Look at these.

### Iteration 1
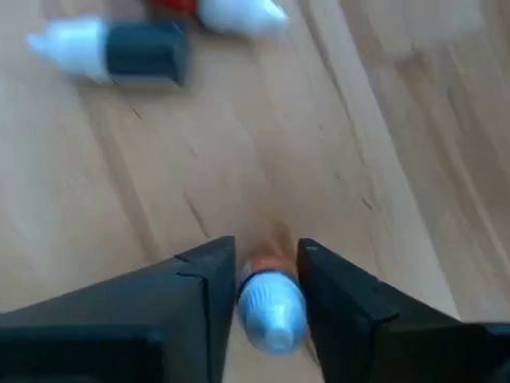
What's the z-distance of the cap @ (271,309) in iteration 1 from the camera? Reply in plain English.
Roughly 7.9 centimetres from the viewpoint.

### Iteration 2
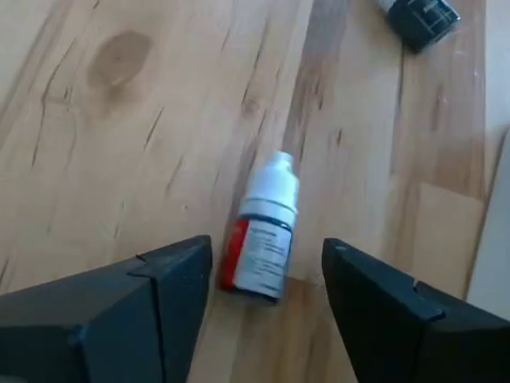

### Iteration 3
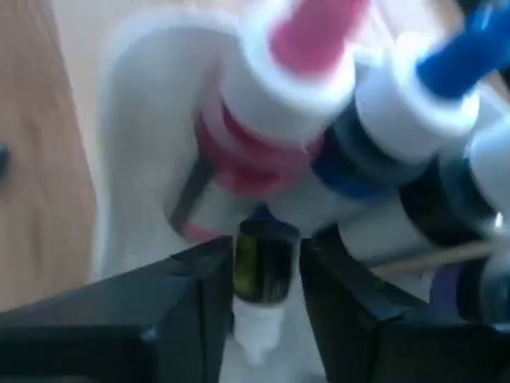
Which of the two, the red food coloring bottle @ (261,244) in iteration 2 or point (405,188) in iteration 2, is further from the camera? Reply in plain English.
That would be point (405,188) in iteration 2.
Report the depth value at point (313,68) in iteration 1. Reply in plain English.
I'd estimate 11.3 centimetres.
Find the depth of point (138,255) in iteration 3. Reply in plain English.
It's roughly 12.7 centimetres from the lens.
